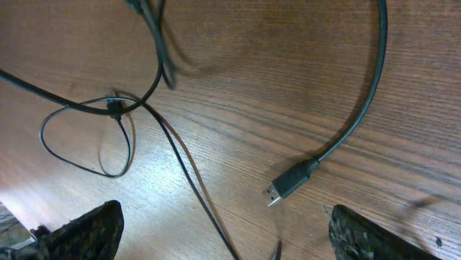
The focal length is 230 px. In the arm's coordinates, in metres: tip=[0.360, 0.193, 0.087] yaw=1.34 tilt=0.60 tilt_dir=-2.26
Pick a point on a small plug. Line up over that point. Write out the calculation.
Small plug: pixel (292, 179)
Going straight down, the gripper lands at: (295, 157)
Error right in the picture: about -0.001 m
Error up in the picture: about -0.017 m
Picture right, in the arm's axes = (cos(yaw), sin(yaw)) = (cos(1.34), sin(1.34)) = (0.229, 0.973)
Picture up, in the arm's axes = (-sin(yaw), cos(yaw)) = (-0.973, 0.229)
Move = error right * picture right + error up * picture up = -0.001 * (0.229, 0.973) + (-0.017) * (-0.973, 0.229) = (0.016, -0.005) m
Target = tip + move = (0.360, 0.193) + (0.016, -0.005) = (0.376, 0.188) m
Distance to move = sqrt(0.016^2 + (-0.005)^2) = 0.017 m
Lined up to begin with (within 0.02 m)? 0.017 < 0.02, so yes
